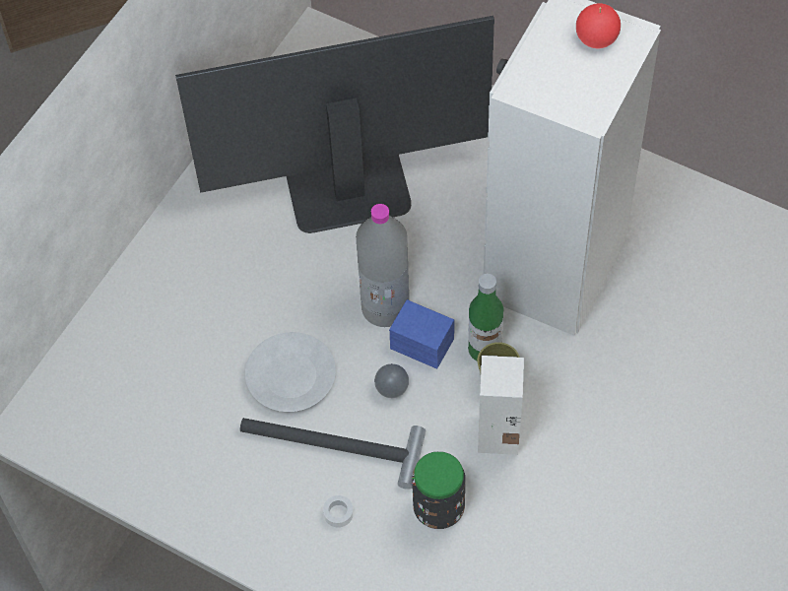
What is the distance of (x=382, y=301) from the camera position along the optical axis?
121.30 inches

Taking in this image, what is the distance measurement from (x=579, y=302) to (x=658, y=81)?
5.324ft

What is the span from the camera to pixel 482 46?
303.5 centimetres

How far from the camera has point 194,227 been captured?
129.16 inches

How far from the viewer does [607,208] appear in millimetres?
2912

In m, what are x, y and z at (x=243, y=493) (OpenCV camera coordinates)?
(-0.258, 0.341, 2.994)

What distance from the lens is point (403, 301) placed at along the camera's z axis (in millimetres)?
3112

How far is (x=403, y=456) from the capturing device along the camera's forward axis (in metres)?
2.997

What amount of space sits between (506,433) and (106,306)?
78.6 cm

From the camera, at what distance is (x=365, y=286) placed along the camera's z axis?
10.036 ft

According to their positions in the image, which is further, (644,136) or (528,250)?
(644,136)

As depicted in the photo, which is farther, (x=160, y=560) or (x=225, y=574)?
(x=160, y=560)

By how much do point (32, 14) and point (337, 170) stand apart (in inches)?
70.48

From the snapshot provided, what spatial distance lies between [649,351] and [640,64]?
0.626 metres

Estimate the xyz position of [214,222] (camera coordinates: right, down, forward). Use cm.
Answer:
(-33.9, -13.8, 328.5)

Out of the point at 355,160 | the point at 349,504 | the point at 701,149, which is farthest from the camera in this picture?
the point at 701,149

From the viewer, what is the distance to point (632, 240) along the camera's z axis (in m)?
3.240

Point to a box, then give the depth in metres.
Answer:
[500, 404], 2.862 metres
